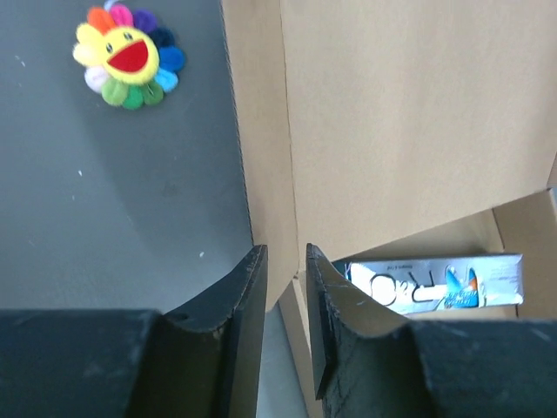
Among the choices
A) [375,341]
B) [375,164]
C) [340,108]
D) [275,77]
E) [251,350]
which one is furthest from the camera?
[375,164]

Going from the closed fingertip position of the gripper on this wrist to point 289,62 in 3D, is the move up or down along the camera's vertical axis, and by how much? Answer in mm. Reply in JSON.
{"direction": "up", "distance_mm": 95}

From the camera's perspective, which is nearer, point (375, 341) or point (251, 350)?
point (375, 341)

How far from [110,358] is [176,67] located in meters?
0.266

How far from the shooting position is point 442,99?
222mm

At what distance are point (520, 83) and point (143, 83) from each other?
0.274m

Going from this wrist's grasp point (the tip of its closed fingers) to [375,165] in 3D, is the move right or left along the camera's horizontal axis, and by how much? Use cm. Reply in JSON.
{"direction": "right", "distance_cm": 5.9}

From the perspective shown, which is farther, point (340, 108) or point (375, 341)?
point (340, 108)

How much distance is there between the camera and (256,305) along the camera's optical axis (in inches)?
3.94

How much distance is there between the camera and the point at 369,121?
0.207 m

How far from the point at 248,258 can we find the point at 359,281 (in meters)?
0.155

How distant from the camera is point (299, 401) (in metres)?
0.292

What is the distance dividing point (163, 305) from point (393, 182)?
0.193 meters

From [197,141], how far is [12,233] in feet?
0.469

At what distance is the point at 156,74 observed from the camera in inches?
9.94

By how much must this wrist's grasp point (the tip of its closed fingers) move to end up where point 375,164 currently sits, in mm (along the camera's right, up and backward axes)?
(59, 49, -71)

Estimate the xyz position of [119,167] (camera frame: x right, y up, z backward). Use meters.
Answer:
(-0.122, 0.031, -0.253)

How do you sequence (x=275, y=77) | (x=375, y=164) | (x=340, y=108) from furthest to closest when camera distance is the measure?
(x=375, y=164) > (x=340, y=108) > (x=275, y=77)

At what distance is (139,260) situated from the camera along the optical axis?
0.839 feet

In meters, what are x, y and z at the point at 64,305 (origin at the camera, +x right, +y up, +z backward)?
(-0.155, -0.068, -0.240)

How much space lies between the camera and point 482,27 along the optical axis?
0.213 m

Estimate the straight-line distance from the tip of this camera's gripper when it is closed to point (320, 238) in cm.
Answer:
7.9

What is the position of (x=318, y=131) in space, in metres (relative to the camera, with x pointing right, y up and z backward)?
(0.021, 0.045, -0.196)

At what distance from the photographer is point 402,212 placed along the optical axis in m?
0.246

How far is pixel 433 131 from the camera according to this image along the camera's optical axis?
229 mm

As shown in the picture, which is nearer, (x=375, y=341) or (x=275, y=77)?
(x=375, y=341)

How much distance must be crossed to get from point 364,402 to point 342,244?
188 millimetres
